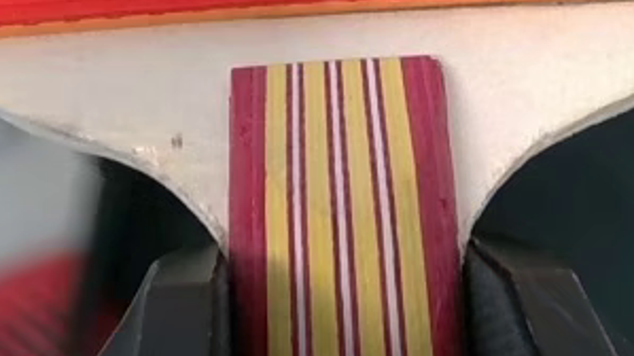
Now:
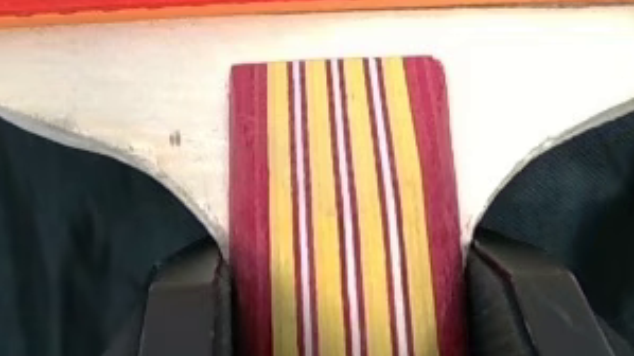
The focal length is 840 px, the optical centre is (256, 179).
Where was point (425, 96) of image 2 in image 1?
moved
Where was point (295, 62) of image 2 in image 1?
moved
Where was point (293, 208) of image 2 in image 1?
moved
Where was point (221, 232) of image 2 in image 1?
on the gripper
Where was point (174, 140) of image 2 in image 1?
moved
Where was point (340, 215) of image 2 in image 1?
moved
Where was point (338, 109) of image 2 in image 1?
moved
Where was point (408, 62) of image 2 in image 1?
moved
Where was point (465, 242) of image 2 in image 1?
on the gripper
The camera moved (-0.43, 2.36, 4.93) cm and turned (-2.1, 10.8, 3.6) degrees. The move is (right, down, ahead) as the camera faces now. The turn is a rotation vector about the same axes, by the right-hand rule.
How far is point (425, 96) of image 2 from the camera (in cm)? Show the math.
In image 1: it moved, so can't triangulate
Depth by eye ≈ 9.6 cm
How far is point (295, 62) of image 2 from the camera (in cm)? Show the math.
In image 1: it moved, so can't triangulate
Depth by eye ≈ 9.9 cm
